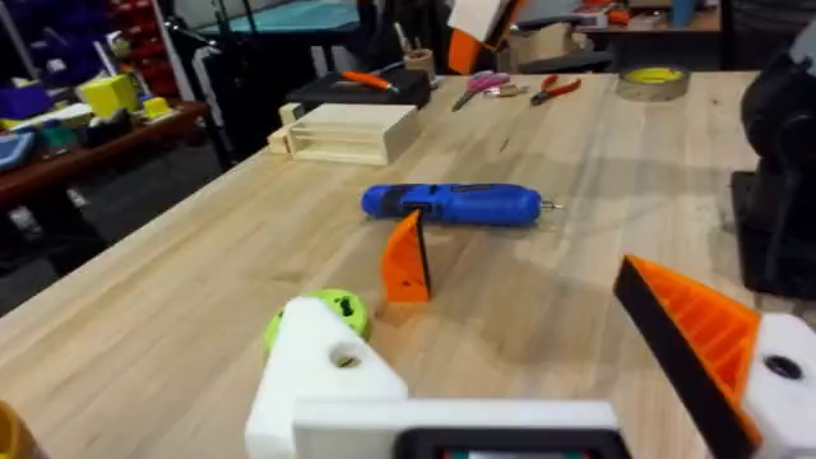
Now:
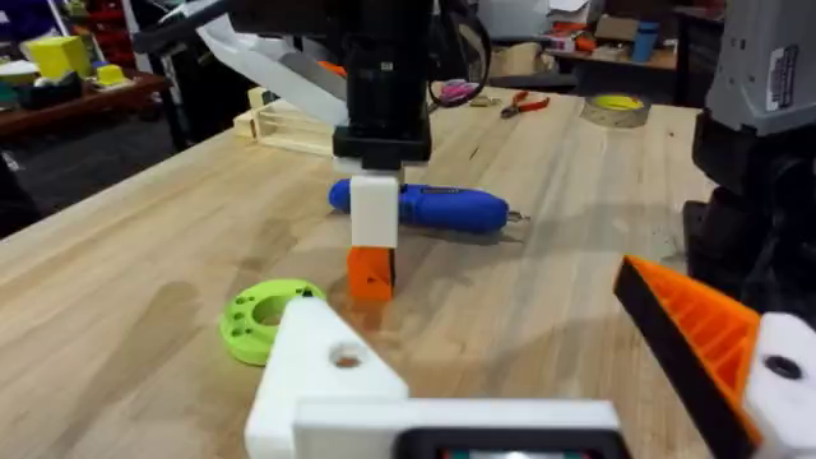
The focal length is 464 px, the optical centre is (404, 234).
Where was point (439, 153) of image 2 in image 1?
[469, 149]
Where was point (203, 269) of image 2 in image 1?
[247, 286]
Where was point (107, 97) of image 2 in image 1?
[155, 128]
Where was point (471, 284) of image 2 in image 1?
[507, 281]
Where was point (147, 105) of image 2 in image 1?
[192, 130]
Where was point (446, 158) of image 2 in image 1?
[476, 154]
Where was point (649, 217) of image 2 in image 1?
[693, 193]
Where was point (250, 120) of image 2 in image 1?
[283, 137]
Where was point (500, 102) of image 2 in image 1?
[529, 90]
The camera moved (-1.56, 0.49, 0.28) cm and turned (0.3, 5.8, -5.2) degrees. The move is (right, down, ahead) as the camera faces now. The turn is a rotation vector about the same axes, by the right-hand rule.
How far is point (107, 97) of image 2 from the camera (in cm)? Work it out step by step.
In image 1: (155, 128)
Lens distortion: small
Without the rotation = (155, 128) rotated by (-0.3, -5.8, 5.2) degrees = (103, 98)
Parallax in x = 103 − 107 = -4 px, too small to triangulate
Depth ≈ 133.2 cm
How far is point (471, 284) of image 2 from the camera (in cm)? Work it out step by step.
In image 1: (507, 281)
Lens distortion: small
Without the rotation = (507, 281) rotated by (-0.3, -5.8, 5.2) degrees = (454, 290)
Parallax in x = 454 − 471 = -17 px
Pixels from centre = 454 − 404 = 50 px
Depth = (focal length × move right − pixels from centre × move ahead) / parallax = (464 × (-1.56) − 50 × 0.28) / (-17) = (-723.84 − 14) / (-17) = -737.84 / (-17) = 43.4 cm
